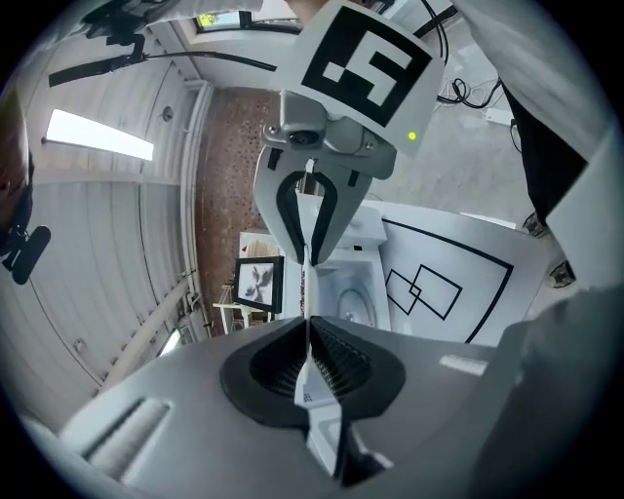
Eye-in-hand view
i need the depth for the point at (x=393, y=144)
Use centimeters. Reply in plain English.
The camera is separated from the point at (x=393, y=144) by 6.9 centimeters.
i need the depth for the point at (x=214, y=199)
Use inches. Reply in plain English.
The point at (x=214, y=199) lies at roughly 90.7 inches from the camera.
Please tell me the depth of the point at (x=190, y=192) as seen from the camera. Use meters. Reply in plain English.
Looking through the camera, the point at (x=190, y=192) is about 1.952 meters away.
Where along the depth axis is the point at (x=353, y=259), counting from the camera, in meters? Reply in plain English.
From where the picture was taken, the point at (x=353, y=259) is about 0.334 meters away.
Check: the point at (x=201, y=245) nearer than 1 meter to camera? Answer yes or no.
No.
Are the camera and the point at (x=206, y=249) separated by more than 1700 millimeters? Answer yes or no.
Yes.
